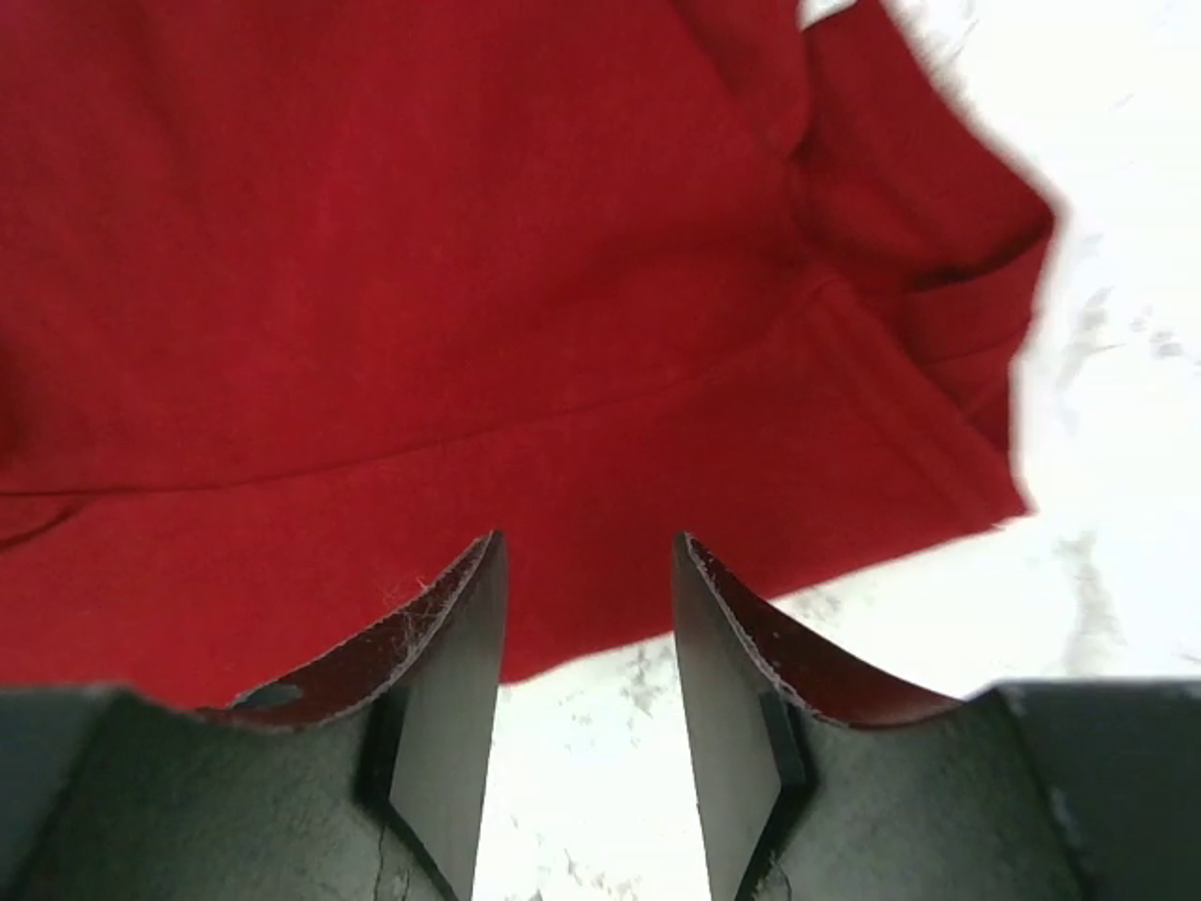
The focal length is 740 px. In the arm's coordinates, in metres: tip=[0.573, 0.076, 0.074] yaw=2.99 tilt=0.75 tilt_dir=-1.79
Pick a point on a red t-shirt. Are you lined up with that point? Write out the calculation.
Red t-shirt: at (378, 282)
Spot straight below the gripper: (578, 510)
Error right in the picture ≈ -0.050 m
Error up in the picture ≈ 0.059 m
Picture right, in the arm's axes = (cos(yaw), sin(yaw)) = (cos(2.99), sin(2.99)) = (-0.989, 0.151)
Picture up, in the arm's axes = (-sin(yaw), cos(yaw)) = (-0.151, -0.989)
Move = error right · picture right + error up · picture up = -0.050 · (-0.989, 0.151) + 0.059 · (-0.151, -0.989) = (0.041, -0.066) m
Goal = tip + move = (0.573, 0.076) + (0.041, -0.066) = (0.614, 0.010) m
Length of the move = √(0.041² + (-0.066)²) = 0.078 m
Lined up (within 0.02 m)? 0.078 ≥ 0.02, so no
